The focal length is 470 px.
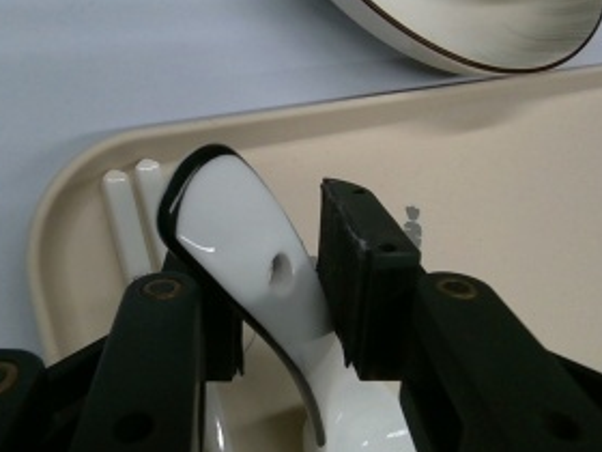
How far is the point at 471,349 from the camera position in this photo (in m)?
0.063

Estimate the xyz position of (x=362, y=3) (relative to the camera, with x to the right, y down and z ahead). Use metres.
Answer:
(0.018, -0.068, 0.144)

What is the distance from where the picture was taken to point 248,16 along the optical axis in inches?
6.23

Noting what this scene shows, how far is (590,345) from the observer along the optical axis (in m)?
0.213

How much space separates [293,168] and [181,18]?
60 mm

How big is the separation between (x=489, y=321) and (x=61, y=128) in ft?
0.377

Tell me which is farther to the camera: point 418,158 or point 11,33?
point 418,158

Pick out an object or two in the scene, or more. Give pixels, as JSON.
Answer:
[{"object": "handle", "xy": [248, 242]}]

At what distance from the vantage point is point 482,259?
18.8 centimetres

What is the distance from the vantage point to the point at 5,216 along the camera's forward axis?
0.112 m

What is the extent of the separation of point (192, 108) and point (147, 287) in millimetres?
85

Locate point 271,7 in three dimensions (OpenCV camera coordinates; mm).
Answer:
(-11, -77, 164)

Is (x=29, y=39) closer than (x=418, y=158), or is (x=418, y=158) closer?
(x=29, y=39)

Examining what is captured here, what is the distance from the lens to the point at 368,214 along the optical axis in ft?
0.294

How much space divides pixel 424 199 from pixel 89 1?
5.11 inches

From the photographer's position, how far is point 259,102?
15.5 centimetres

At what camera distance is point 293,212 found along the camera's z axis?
14.8cm

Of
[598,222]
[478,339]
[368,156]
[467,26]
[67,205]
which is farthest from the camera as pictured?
[598,222]
